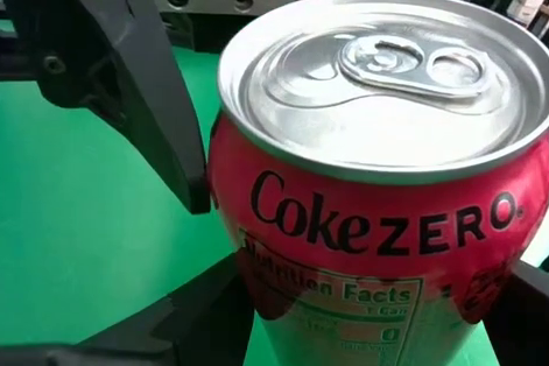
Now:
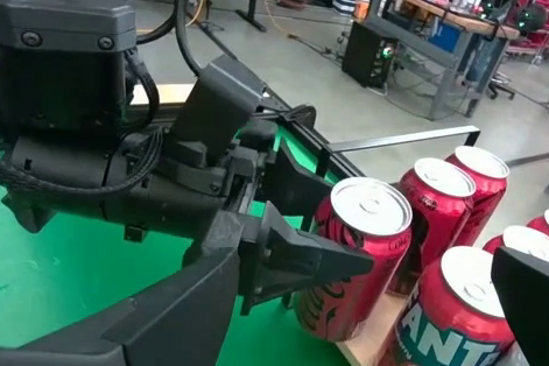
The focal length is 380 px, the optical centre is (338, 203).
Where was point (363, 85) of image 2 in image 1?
hidden
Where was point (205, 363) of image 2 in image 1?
on the gripper
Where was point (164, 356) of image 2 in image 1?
on the gripper
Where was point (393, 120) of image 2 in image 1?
hidden
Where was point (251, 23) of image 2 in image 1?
hidden
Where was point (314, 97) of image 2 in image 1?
hidden
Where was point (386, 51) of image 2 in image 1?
hidden
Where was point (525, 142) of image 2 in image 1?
out of view
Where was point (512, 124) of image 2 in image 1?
out of view
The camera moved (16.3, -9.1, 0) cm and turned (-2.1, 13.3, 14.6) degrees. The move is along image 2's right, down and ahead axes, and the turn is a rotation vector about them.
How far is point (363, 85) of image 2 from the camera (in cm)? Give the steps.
In image 1: hidden, so can't triangulate
Estimated depth ≈ 354.8 cm
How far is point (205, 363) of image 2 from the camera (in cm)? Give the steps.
In image 1: it moves with the camera, so can't triangulate
Estimated depth ≈ 8.6 cm
